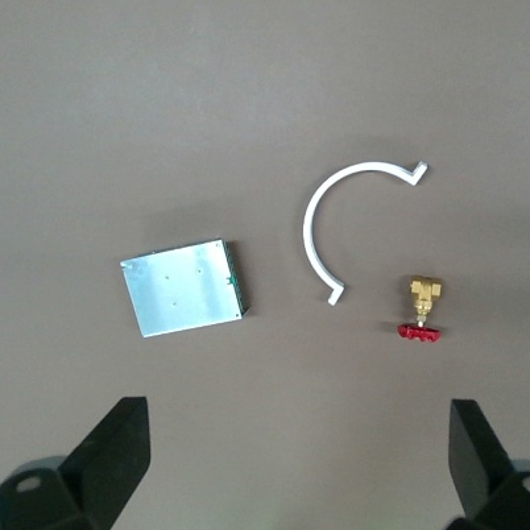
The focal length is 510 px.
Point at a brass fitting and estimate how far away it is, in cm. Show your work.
Position in the image: (425, 288)
Edge pixels: (425, 277), (425, 321)
Apparent span = 321 − 277 = 44 px
Real span ≈ 5.4 cm
Depth = focal length × real span ÷ apparent span = 510 × 5.4 ÷ 44 = 62.6 cm
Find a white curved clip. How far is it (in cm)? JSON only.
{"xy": [410, 176], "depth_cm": 58.5}
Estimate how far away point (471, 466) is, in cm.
12.7
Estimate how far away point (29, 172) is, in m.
0.638
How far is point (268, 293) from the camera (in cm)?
64.2
